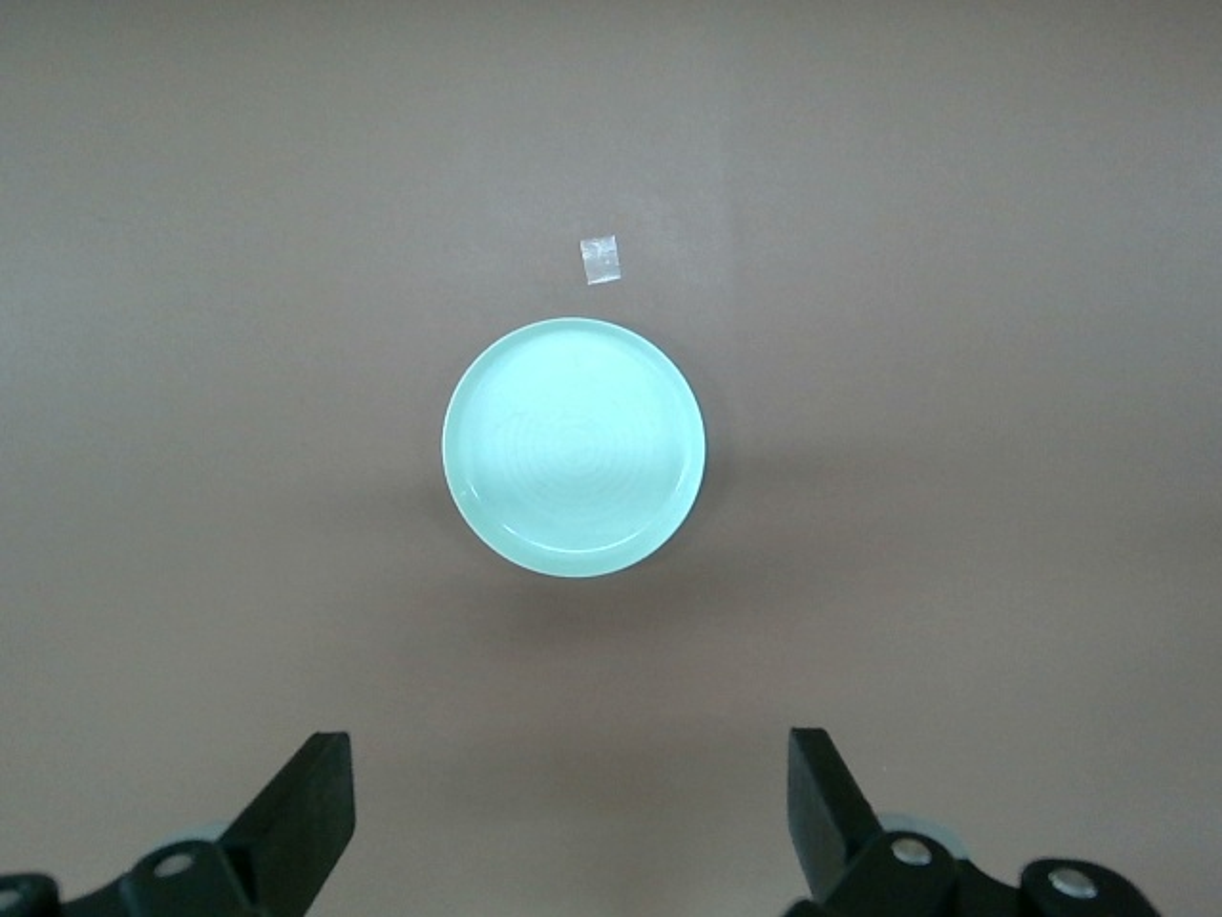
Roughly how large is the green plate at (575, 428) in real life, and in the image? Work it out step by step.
True size ≈ 18.4 cm
Edges: (443, 447), (703, 447)
Apparent size = 703 - 443 = 260 px
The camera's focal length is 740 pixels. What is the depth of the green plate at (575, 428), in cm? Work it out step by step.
Depth = focal length × true size / apparent size = 740 × 18.4 / 260 = 52.4 cm
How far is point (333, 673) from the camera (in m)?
0.568
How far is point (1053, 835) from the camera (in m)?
0.594
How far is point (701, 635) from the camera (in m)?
0.563
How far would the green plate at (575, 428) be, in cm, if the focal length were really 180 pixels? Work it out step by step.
Depth = focal length × true size / apparent size = 180 × 18.4 / 260 = 12.7 cm
